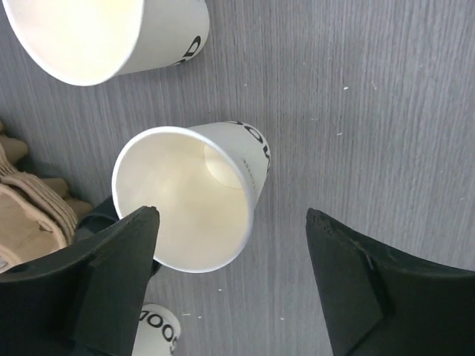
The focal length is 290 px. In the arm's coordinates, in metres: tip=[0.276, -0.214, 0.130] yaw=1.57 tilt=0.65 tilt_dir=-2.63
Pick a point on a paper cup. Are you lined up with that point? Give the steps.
Paper cup: at (202, 173)
Spot straight below the gripper: (270, 170)
Gap right in the picture ≈ -0.061 m
Gap up in the picture ≈ -0.011 m
Picture right, in the arm's axes = (cos(yaw), sin(yaw)) = (cos(1.57), sin(1.57)) = (0.001, 1.000)
Picture up, in the arm's axes = (-sin(yaw), cos(yaw)) = (-1.000, 0.001)
Move = gap right × picture right + gap up × picture up = -0.061 × (0.001, 1.000) + (-0.011) × (-1.000, 0.001) = (0.011, -0.061) m
Goal = tip + move = (0.276, -0.214) + (0.011, -0.061) = (0.287, -0.275) m
Distance to move = √(0.011² + (-0.061)²) = 0.062 m
Lined up (within 0.02 m)? 0.062 ≥ 0.02, so no
